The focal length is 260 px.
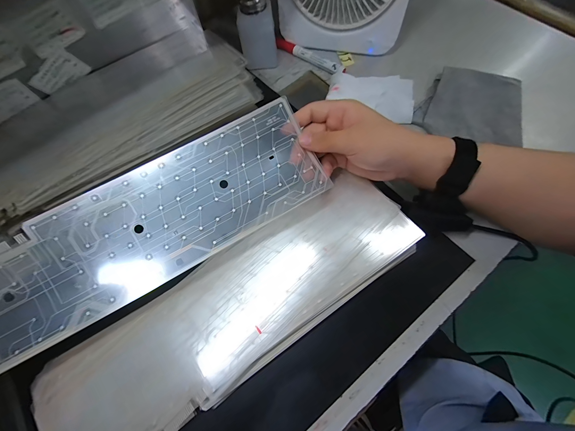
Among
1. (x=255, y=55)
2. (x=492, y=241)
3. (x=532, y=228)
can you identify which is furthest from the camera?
(x=255, y=55)

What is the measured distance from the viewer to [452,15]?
17.95 inches

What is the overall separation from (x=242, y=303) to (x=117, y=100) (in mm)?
317

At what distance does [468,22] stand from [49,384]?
77.9cm

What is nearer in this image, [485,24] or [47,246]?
[47,246]

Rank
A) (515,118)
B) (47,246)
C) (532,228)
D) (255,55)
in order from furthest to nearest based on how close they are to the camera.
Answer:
(255,55)
(515,118)
(532,228)
(47,246)

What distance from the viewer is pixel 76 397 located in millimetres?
256

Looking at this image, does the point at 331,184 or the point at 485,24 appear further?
the point at 485,24

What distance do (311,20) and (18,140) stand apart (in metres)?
0.44

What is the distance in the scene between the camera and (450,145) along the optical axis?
0.26m

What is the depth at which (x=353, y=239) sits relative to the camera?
292 millimetres

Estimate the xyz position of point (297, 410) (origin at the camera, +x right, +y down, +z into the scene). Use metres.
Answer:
(0.010, 0.193, 0.255)

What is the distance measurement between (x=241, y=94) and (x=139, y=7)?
172 mm

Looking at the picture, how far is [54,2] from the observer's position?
274mm

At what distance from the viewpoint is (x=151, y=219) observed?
257mm

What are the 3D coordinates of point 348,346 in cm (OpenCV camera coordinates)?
(6.2, 13.4, 26.4)

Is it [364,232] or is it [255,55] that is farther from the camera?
[255,55]

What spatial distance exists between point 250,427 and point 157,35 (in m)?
0.49

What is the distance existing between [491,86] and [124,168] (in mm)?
517

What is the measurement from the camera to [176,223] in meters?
0.26

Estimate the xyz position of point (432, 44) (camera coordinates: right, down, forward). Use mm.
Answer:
(250, -293, 443)

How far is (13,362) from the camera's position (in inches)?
9.05

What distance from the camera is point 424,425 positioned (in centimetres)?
34.1
